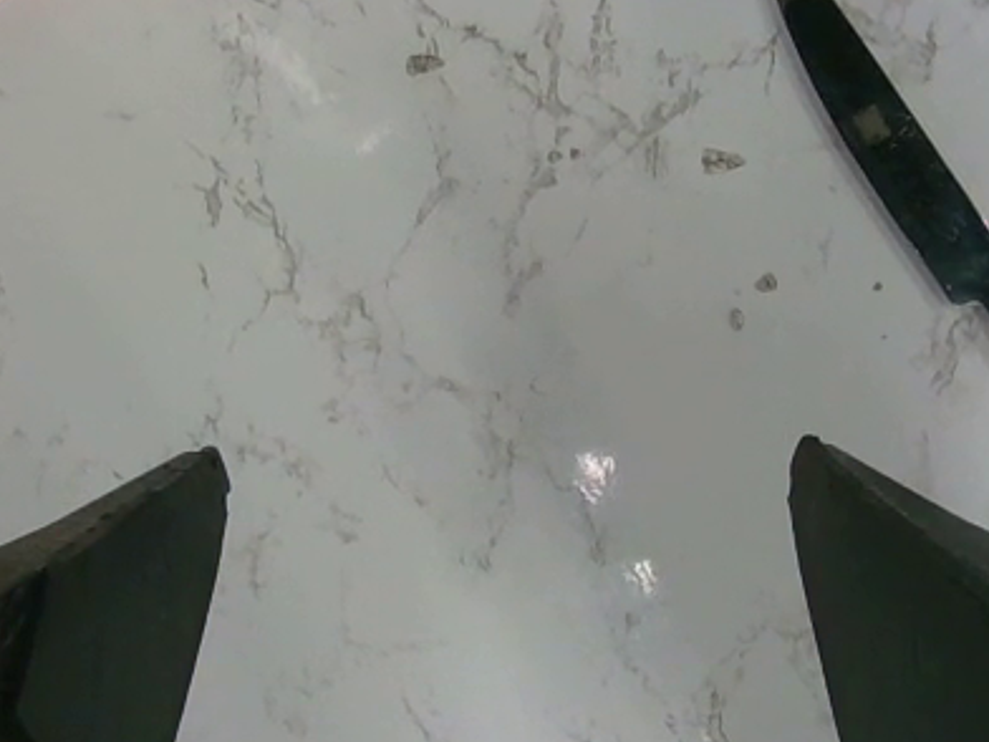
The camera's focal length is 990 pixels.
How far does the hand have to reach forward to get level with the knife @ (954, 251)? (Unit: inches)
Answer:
3.5 inches
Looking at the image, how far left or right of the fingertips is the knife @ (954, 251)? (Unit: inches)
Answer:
4.3 inches right
